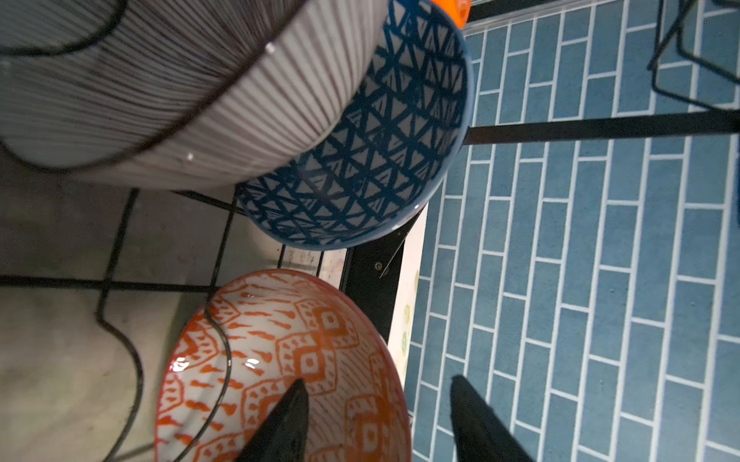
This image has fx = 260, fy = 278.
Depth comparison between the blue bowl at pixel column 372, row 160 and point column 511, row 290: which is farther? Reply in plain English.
Point column 511, row 290.

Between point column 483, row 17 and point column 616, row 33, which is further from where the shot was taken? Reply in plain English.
Point column 616, row 33 is the more distant one.

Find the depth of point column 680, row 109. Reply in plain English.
0.361 m.

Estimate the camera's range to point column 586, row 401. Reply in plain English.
Around 0.380 m.

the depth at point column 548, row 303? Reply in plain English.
Depth: 0.413 m.

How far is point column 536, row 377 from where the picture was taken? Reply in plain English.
That's 0.412 m.

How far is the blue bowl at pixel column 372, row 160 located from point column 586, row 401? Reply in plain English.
approx 0.464 m

